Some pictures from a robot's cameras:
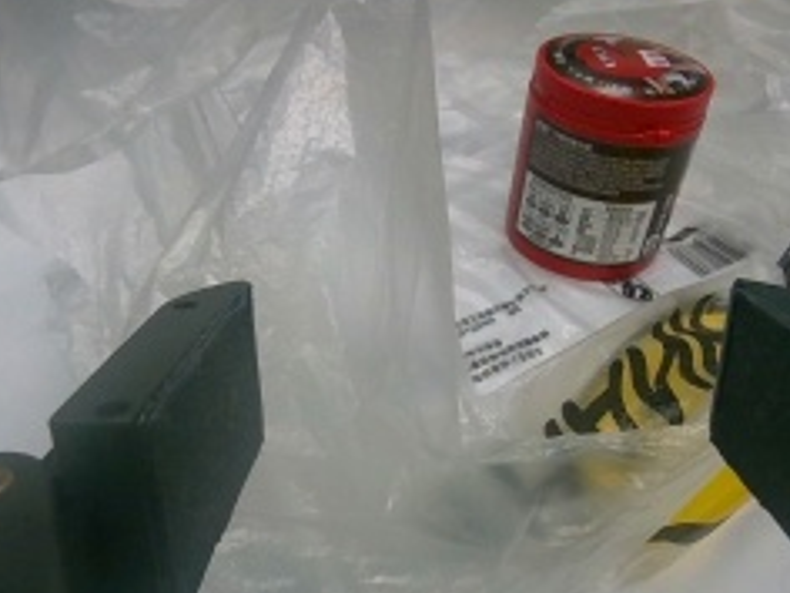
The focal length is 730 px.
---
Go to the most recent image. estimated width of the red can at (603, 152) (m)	0.06
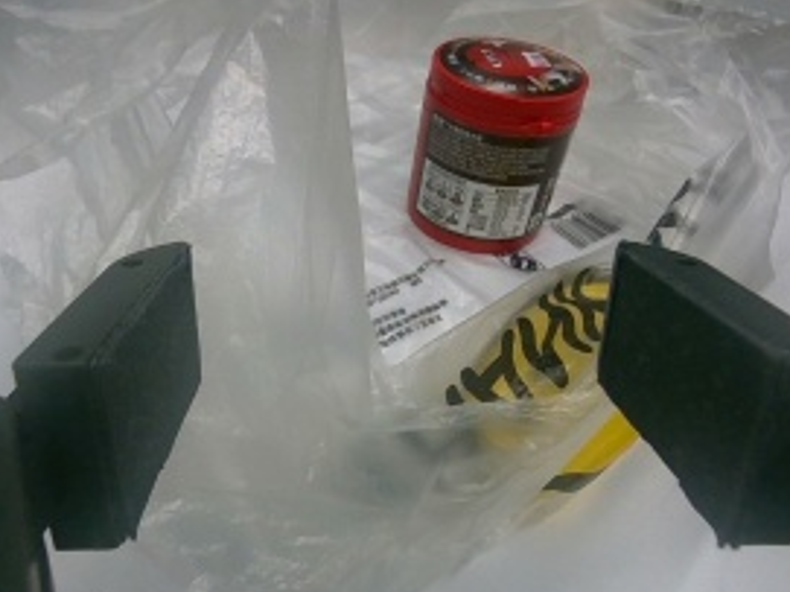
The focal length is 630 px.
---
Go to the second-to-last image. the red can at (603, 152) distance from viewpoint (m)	0.25
